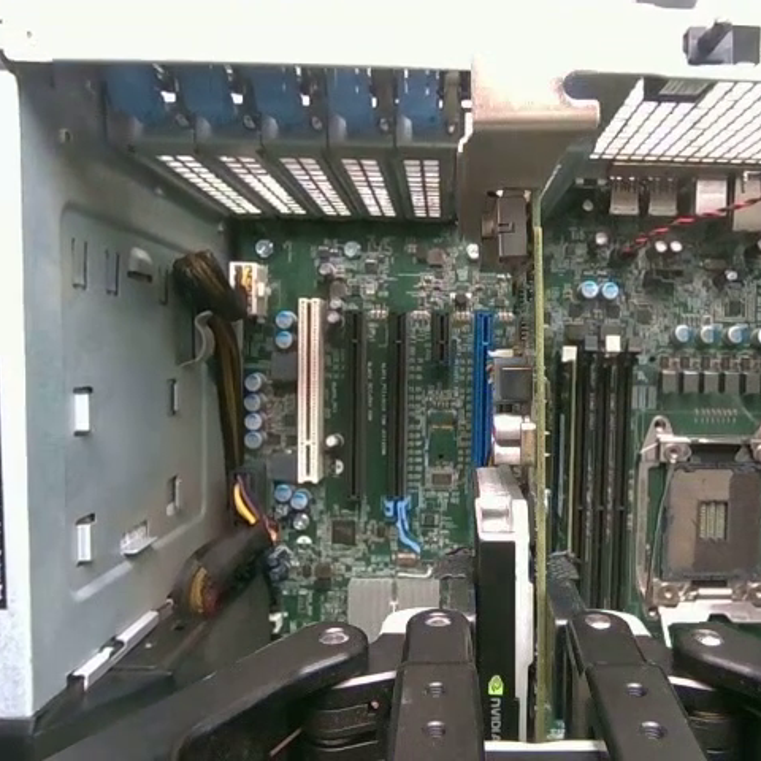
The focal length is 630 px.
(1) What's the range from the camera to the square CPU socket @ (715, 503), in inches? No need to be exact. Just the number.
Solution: 12
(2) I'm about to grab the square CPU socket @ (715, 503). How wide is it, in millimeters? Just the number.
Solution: 49
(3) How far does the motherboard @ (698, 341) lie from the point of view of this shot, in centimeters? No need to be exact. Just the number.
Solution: 31
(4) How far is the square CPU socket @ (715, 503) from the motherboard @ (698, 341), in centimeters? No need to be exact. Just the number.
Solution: 8
